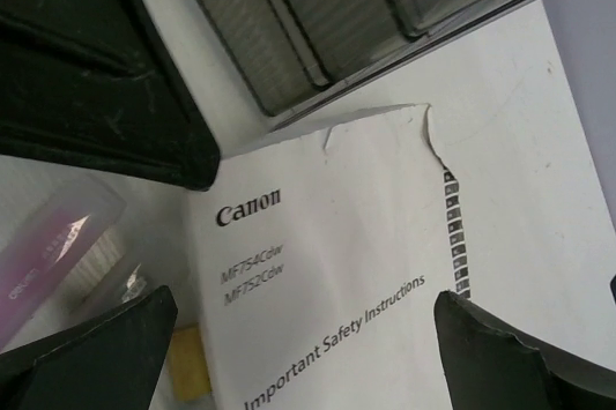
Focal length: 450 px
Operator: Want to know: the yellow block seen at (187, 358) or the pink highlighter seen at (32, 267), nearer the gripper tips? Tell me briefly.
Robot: Nearer: the yellow block
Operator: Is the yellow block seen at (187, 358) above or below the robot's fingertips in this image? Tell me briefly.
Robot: The yellow block seen at (187, 358) appears below the robot's fingertips in the image.
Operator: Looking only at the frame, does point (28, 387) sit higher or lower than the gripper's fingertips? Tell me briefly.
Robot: In the frame, point (28, 387) appears lower than the gripper's fingertips.
